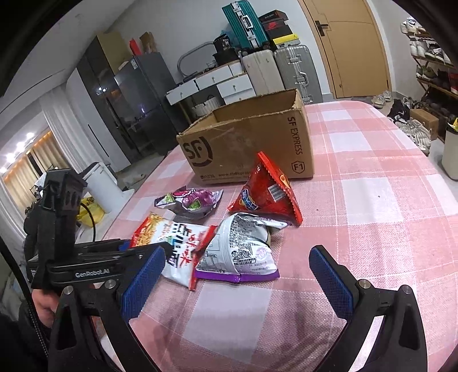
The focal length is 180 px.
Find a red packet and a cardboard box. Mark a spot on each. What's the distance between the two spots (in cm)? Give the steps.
Red packet: at (268, 193), depth ≈ 20.8 cm
Cardboard box: at (221, 145), depth ≈ 26.5 cm
Gap across the image ≈ 9.7 cm
Depth gap = 26.5 - 20.8 = 5.7 cm
Distance = sqrt(gap across the image^2 + depth gap^2) = sqrt(9.7^2 + 5.7^2) = 11.3 cm
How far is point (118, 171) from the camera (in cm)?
318.9
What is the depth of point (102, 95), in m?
2.011
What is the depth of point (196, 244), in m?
0.187
